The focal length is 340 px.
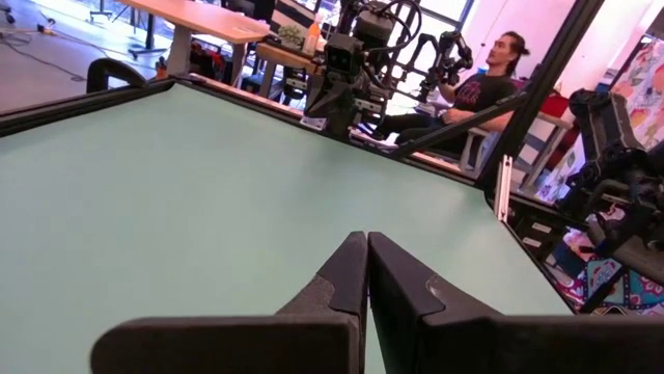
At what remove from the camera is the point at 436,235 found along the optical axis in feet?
1.720

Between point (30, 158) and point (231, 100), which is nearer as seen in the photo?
point (30, 158)

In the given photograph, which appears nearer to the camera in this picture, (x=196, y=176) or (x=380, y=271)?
(x=380, y=271)

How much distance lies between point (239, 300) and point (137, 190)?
18.0cm

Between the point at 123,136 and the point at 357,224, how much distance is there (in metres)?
0.338

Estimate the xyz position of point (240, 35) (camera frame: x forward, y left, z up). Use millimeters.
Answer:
(1688, 479, 779)

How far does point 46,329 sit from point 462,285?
405 millimetres

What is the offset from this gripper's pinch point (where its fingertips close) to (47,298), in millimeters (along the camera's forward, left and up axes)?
(114, 204, -54)

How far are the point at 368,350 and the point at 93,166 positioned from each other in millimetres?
347

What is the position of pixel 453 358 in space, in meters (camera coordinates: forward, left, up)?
(0.046, -0.016, -0.023)

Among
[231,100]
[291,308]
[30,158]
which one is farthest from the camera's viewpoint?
[231,100]

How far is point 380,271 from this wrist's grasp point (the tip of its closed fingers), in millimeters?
25

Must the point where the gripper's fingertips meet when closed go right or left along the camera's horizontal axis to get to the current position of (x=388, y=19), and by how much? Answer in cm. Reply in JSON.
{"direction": "right", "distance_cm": 8.0}

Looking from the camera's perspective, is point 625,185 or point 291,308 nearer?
point 291,308

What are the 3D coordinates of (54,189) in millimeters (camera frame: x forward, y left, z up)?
(316, 267, 1)

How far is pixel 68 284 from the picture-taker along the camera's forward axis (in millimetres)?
238

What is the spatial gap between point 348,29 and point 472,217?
1.375 feet

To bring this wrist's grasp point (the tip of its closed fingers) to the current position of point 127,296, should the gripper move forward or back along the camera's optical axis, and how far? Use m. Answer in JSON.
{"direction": "forward", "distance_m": 0.137}

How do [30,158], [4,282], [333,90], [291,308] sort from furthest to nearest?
1. [333,90]
2. [30,158]
3. [4,282]
4. [291,308]

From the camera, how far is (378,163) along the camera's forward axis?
729mm

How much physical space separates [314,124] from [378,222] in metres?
0.360

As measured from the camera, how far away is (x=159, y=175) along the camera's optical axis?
1.314ft

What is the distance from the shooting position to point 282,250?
35.8 cm

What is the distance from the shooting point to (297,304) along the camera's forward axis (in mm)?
62

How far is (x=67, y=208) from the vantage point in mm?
301

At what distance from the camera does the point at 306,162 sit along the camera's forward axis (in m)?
0.595

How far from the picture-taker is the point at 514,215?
2.616ft
